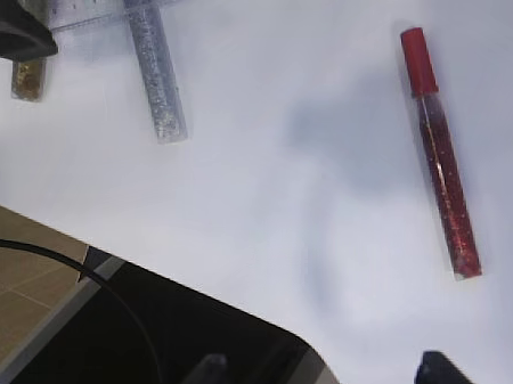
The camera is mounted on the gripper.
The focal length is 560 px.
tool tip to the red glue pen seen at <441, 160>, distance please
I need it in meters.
0.190 meters.
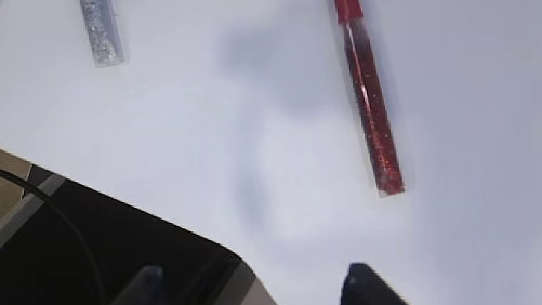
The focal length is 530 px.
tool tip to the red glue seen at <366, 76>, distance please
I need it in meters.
0.191 meters.
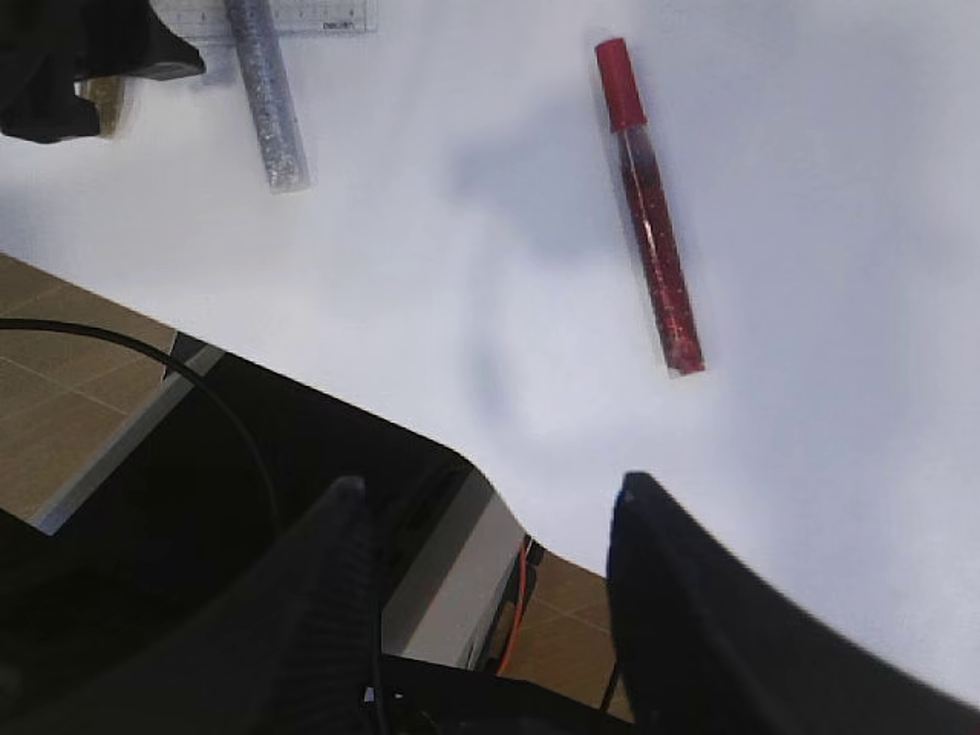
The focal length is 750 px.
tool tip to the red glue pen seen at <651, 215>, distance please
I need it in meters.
0.190 meters.
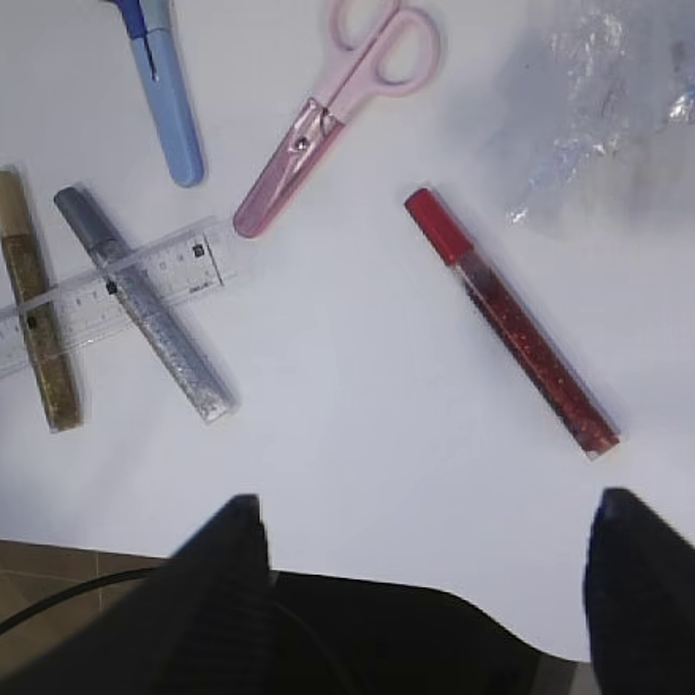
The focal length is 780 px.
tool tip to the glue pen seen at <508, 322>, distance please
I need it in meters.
0.200 meters.
